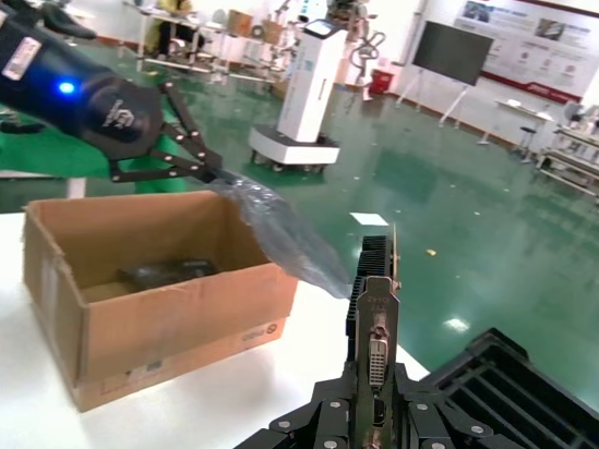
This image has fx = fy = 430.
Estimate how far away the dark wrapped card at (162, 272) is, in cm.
73.0
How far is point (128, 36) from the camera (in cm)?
512.7
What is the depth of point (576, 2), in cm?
639.3
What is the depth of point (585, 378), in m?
2.17
